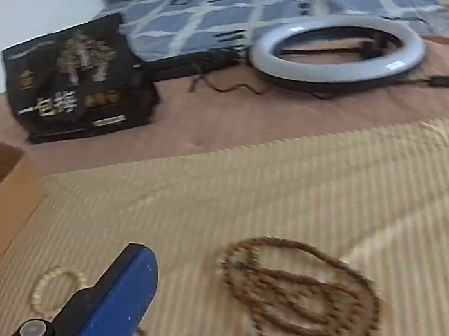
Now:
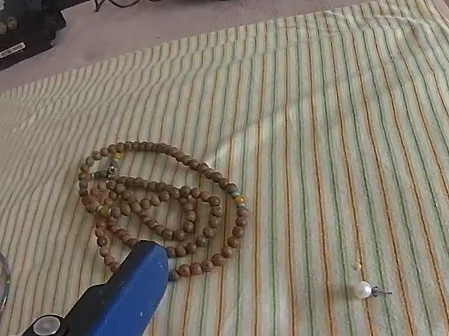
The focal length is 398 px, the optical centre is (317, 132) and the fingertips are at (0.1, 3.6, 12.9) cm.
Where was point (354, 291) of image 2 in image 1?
out of view
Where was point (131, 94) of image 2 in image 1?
[258, 190]
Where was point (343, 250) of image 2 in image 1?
out of view
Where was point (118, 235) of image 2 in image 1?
[270, 320]
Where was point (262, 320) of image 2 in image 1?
out of view
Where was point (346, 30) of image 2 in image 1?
[442, 144]
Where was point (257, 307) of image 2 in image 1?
out of view
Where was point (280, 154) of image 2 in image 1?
[402, 256]
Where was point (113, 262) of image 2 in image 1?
out of view
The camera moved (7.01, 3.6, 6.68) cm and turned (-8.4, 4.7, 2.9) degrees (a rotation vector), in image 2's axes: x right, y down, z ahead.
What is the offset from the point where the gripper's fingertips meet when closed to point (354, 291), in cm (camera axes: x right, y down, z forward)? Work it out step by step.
Same point in image 1: out of view, so can't triangulate
Depth by eye ≈ 18.6 cm
Right of the camera ≈ 1.9 cm
Down from the camera ≈ 7.9 cm
Offset = (right, down, depth) - fingertips = (1.9, 7.9, 18.6) - (0.1, 3.6, 12.9) = (1.8, 4.3, 5.7) cm
If I closed now, would that point be between the fingertips? no
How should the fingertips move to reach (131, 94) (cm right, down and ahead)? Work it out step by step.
Same point in image 1: (258, 190)
Lens distortion: too large to triangulate
Depth by eye ≈ 30.8 cm
Right of the camera ≈ -15.6 cm
Down from the camera ≈ -3.2 cm
Offset = (right, down, depth) - fingertips = (-15.6, -3.2, 30.8) - (0.1, 3.6, 12.9) = (-15.7, -6.8, 17.9) cm
If I closed now, would that point be between the fingertips? no
